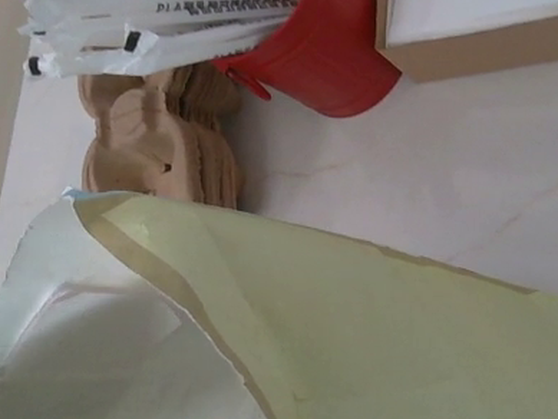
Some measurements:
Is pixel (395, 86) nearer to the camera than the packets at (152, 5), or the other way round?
The packets at (152, 5).
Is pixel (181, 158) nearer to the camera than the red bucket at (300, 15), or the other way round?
The red bucket at (300, 15).
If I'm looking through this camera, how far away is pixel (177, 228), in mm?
110 millimeters.
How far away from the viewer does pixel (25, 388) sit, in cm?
14 centimeters.
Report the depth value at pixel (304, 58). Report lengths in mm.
325 millimeters.
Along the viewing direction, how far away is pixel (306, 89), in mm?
360 millimeters.
